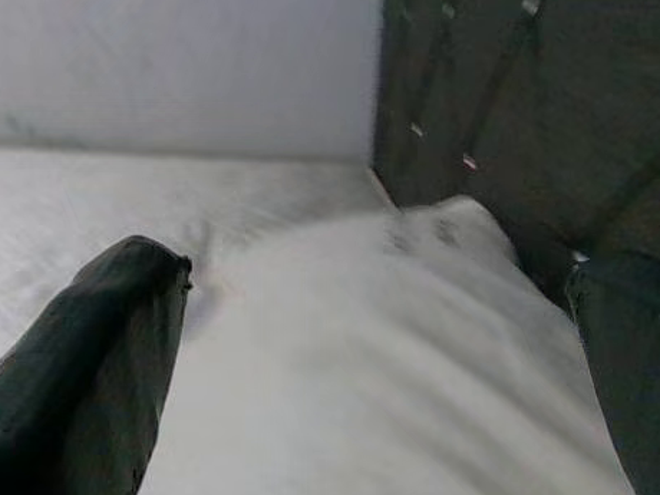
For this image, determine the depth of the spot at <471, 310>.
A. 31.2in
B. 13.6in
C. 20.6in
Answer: B
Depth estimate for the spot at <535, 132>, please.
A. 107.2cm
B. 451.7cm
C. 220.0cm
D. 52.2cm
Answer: D
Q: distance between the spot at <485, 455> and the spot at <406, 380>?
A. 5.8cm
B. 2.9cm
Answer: A
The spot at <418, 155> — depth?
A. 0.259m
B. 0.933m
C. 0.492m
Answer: B
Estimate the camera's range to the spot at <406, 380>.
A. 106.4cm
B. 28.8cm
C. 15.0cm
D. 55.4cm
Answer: B
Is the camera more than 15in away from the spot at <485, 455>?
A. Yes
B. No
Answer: B
